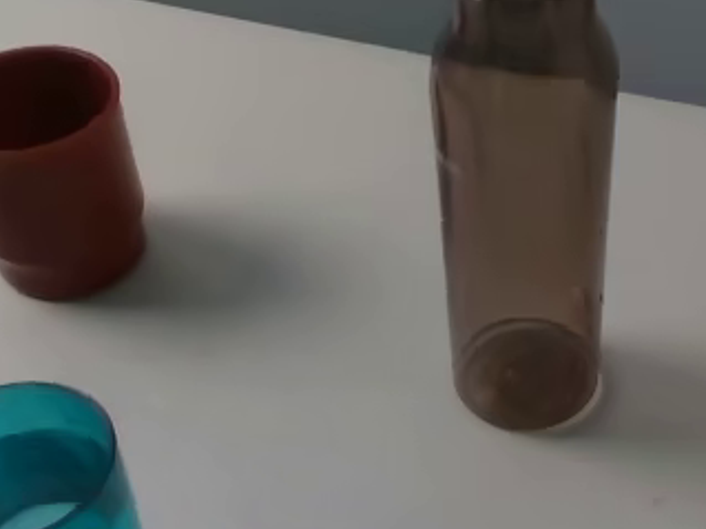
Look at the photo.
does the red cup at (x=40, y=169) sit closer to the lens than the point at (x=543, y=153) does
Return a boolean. false
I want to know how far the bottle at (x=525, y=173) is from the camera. 18 in.
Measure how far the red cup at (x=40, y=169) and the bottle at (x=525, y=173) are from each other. Estimated: 9 in.
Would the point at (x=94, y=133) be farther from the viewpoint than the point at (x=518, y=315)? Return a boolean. true
